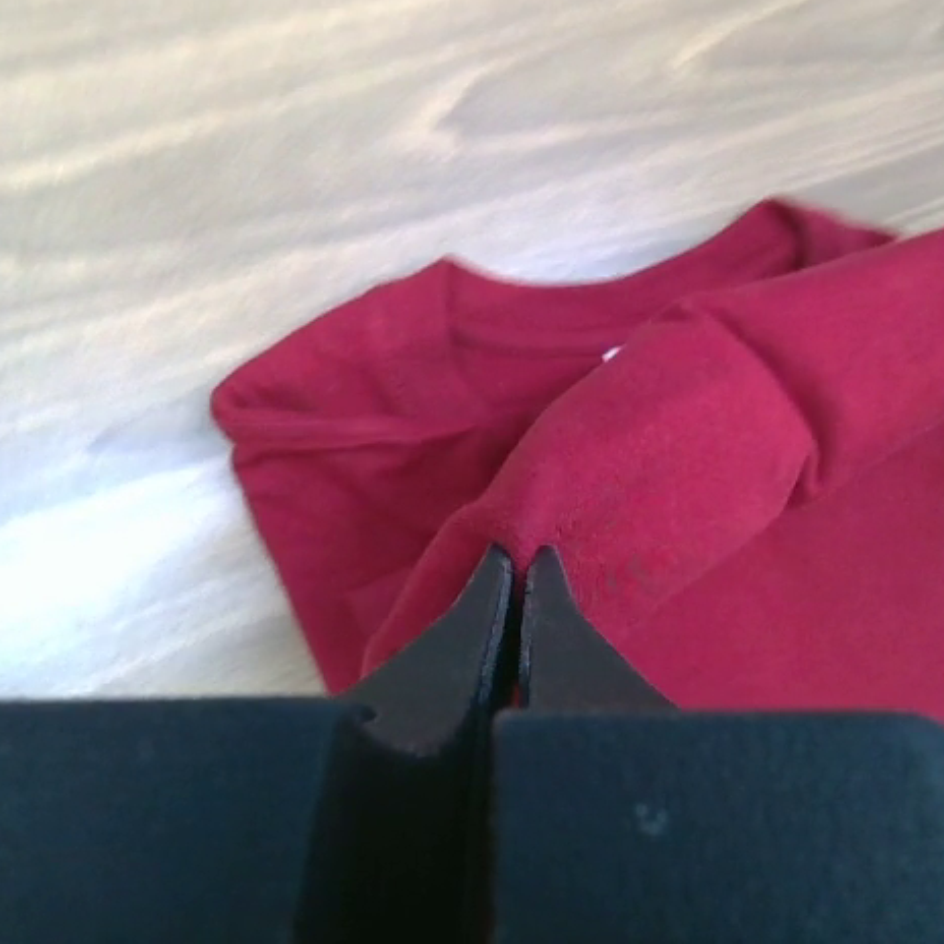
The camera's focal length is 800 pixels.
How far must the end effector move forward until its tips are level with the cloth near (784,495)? approximately 36 mm
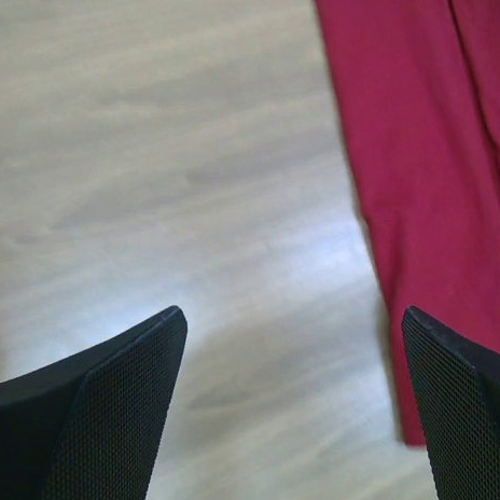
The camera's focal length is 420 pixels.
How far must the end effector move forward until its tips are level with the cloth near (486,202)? approximately 180 mm
